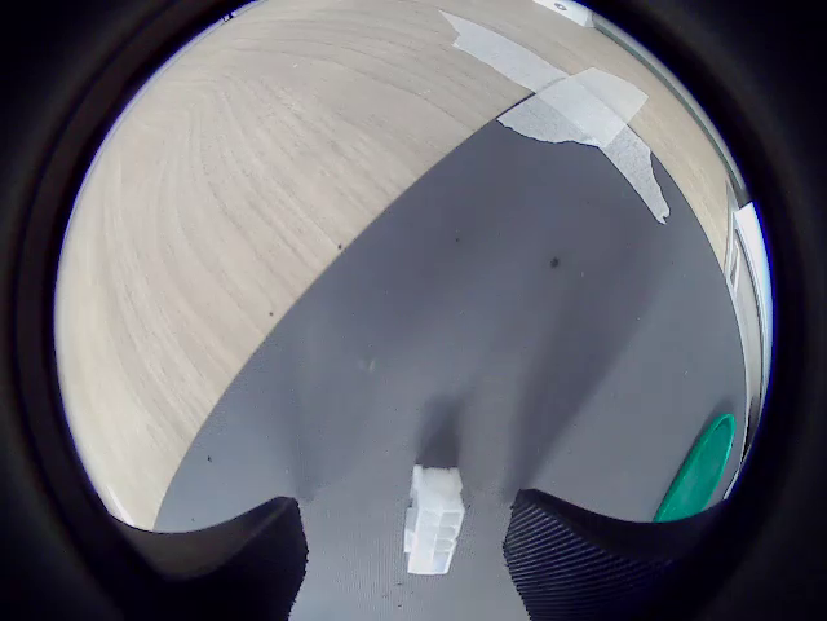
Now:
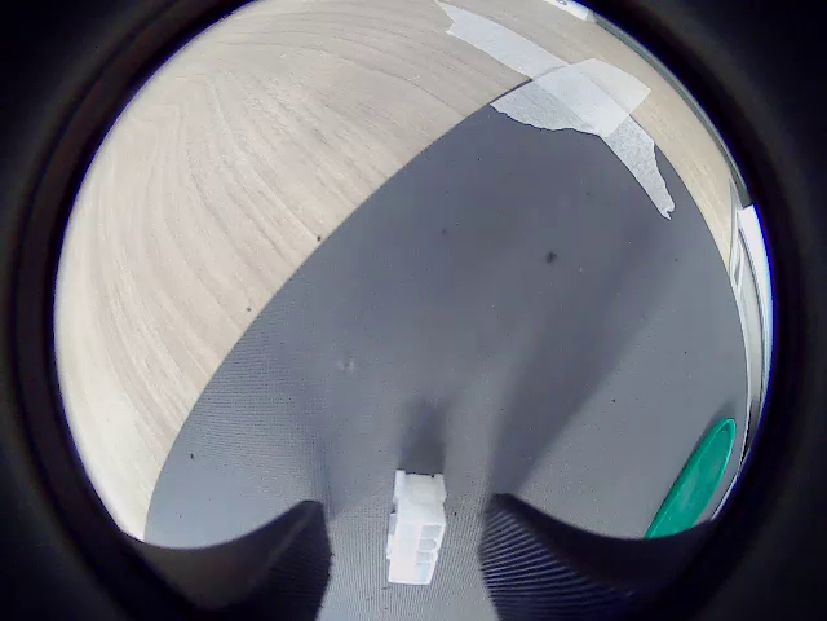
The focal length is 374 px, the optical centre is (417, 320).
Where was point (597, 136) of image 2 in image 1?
[596, 147]
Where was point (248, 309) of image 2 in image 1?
[271, 314]
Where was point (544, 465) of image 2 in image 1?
[552, 457]
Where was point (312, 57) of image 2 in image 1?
[323, 68]
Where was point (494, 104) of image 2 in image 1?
[500, 118]
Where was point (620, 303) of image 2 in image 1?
[620, 304]
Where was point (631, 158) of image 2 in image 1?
[628, 167]
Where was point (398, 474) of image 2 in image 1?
[416, 468]
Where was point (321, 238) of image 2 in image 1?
[341, 246]
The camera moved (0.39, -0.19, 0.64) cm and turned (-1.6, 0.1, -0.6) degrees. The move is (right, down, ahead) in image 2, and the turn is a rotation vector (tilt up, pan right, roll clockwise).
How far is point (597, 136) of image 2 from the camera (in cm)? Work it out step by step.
Match in image 1: (596, 147)
Lens distortion: too large to triangulate
Depth ≈ 8.4 cm
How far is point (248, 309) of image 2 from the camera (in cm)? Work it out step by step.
Match in image 1: (271, 314)
Lens distortion: too large to triangulate
Depth ≈ 8.4 cm
